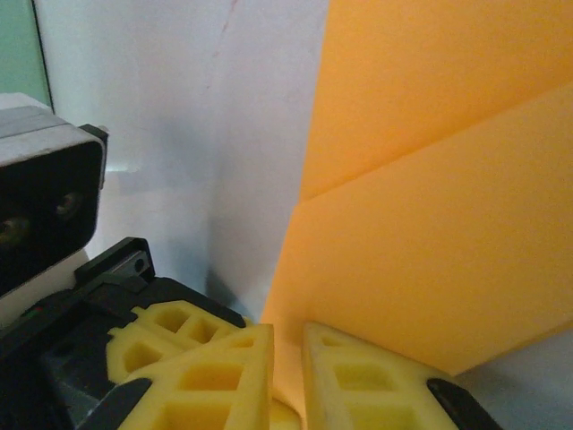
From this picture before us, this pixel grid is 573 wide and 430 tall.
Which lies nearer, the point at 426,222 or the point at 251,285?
the point at 426,222

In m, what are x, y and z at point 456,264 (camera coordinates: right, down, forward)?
(0.031, 0.009, 0.063)

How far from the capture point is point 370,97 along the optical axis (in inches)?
2.89

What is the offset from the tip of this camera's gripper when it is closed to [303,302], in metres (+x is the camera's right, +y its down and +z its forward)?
(0.003, -0.011, -0.002)

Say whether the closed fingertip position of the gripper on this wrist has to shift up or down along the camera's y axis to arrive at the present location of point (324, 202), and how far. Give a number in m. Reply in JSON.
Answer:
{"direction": "up", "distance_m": 0.036}

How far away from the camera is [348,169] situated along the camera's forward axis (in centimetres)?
8.0

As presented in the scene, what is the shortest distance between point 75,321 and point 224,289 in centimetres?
5.5

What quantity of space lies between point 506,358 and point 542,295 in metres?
0.02

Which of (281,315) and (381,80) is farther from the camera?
(281,315)

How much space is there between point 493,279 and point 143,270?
5.91 inches

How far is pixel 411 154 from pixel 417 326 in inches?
1.34

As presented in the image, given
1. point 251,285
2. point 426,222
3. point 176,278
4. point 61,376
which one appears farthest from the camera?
point 176,278

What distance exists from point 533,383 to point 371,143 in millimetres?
53

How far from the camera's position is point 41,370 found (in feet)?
0.35

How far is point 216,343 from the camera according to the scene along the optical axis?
0.259 ft

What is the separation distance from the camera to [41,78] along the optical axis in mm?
361

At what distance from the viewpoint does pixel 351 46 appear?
0.07 metres

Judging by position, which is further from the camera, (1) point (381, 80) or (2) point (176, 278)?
(2) point (176, 278)

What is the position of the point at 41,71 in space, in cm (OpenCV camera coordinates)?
(-25.0, -14.8, 35.8)

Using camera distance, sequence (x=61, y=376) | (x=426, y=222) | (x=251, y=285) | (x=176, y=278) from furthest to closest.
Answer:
(x=176, y=278) > (x=251, y=285) > (x=61, y=376) > (x=426, y=222)

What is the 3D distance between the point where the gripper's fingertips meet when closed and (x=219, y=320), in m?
0.04

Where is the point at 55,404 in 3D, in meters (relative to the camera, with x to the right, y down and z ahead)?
(-0.071, 0.058, 0.108)

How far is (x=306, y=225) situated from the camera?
0.286 feet

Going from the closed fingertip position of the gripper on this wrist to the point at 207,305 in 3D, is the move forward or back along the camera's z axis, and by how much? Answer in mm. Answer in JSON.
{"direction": "forward", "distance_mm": 38}

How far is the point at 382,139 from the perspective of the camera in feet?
0.24

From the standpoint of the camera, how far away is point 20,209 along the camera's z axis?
0.09 metres
